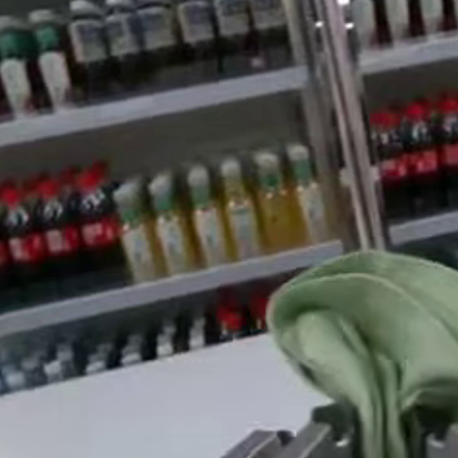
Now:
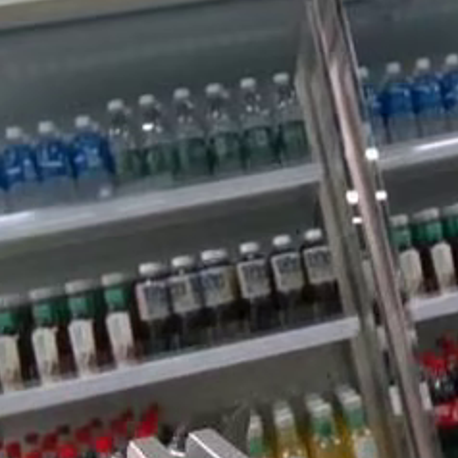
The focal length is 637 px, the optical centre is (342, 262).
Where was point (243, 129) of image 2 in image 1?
out of view
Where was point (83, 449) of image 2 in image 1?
[29, 198]
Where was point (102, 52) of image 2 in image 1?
out of view
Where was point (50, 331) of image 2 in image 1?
out of view
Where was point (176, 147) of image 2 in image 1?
out of view
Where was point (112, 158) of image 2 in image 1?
out of view
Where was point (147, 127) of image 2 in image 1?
out of view
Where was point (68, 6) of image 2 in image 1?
out of view
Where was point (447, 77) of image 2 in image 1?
out of view
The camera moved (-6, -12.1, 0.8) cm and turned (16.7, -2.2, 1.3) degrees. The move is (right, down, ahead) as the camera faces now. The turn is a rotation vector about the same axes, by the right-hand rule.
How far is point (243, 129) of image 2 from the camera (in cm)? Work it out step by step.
Same point in image 1: out of view, so can't triangulate
Depth by eye: about 136.6 cm
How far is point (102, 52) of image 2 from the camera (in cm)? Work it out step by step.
Same point in image 1: out of view, so can't triangulate
Depth by eye: about 141.5 cm
